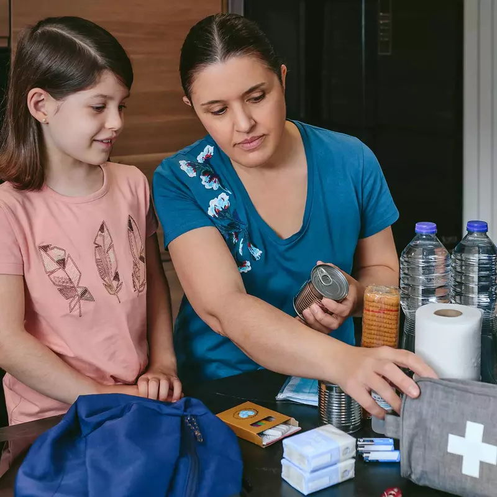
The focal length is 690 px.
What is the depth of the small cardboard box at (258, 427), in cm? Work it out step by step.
Endpoints: (217, 414), (300, 428)
True size ≈ 12.6 cm
Size in pixels = √((300 - 217)² + (428 - 414)²) = 84 px
Distance = focal length × true size / size in pixels = 690 × 12.6 / 84 = 103.5 cm
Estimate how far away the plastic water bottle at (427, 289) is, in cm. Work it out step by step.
Endpoints: (414, 236), (414, 351)
True size ≈ 20.5 cm
Size in pixels = 351 - 236 = 115 px
Distance = focal length × true size / size in pixels = 690 × 20.5 / 115 = 123.0 cm
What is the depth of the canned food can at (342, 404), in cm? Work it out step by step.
Endpoints: (319, 381), (358, 429)
True size ≈ 9.1 cm
Size in pixels = √((358 - 319)² + (429 - 381)²) = 62 px
Distance = focal length × true size / size in pixels = 690 × 9.1 / 62 = 101.3 cm
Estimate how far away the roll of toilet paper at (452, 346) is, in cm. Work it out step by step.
Endpoints: (448, 303), (448, 378)
True size ≈ 9.7 cm
Size in pixels = 378 - 303 = 75 px
Distance = focal length × true size / size in pixels = 690 × 9.7 / 75 = 89.2 cm
